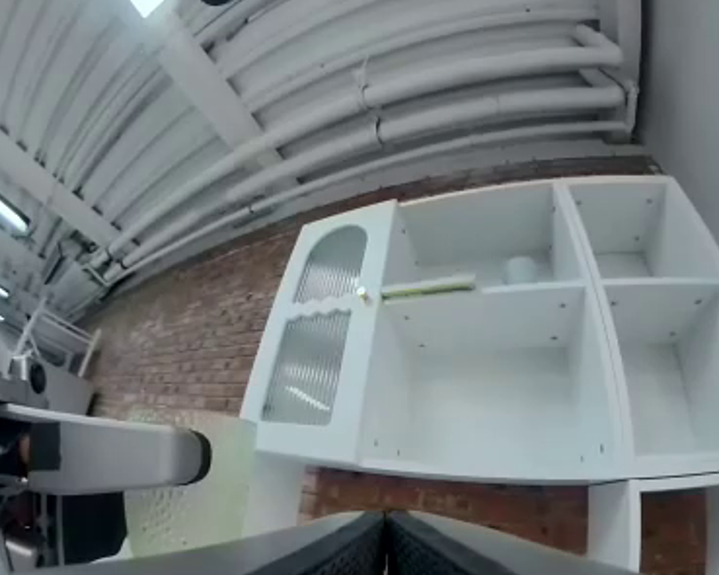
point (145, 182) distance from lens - 207.7 centimetres
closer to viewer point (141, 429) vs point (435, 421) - point (141, 429)
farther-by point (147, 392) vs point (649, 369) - 97.0 centimetres
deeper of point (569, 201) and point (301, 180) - point (301, 180)
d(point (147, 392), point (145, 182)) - 160.6 centimetres
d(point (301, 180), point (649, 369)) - 169.2 centimetres
